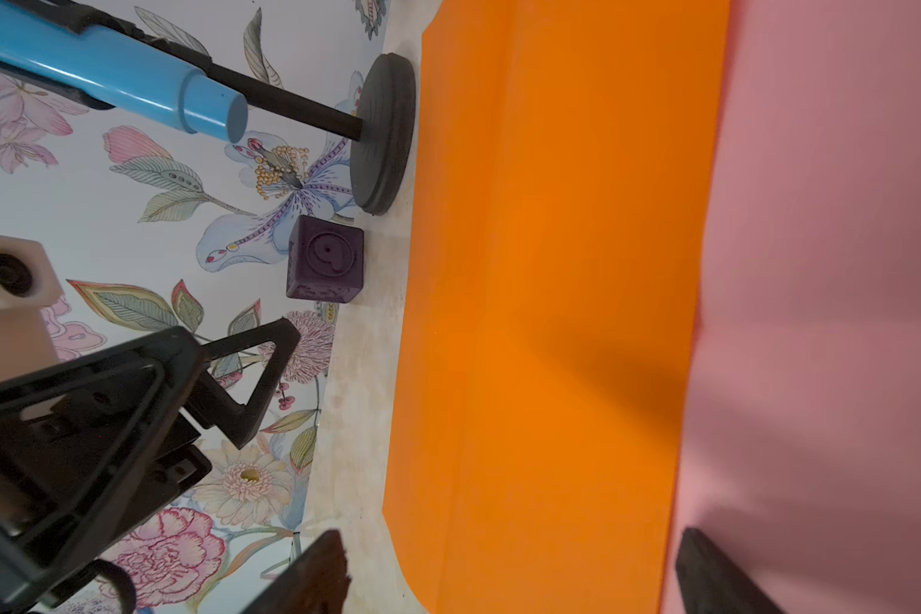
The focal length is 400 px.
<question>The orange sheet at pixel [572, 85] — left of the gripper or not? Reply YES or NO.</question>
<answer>NO</answer>
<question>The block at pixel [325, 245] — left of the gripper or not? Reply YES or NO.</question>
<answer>YES</answer>
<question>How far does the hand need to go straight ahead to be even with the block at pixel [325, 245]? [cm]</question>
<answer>Roughly 27.3 cm</answer>
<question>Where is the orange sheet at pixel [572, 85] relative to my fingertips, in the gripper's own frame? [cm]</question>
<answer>2.0 cm to the right, 9.8 cm up and 9.2 cm forward</answer>
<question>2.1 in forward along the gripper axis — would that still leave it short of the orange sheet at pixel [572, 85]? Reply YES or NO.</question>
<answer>YES</answer>
